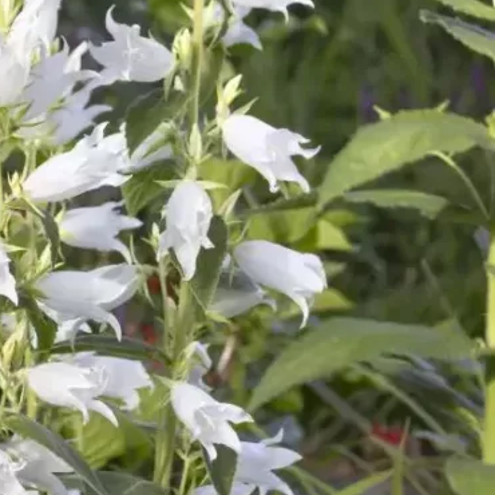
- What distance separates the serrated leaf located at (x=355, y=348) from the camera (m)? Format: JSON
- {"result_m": 1.169}
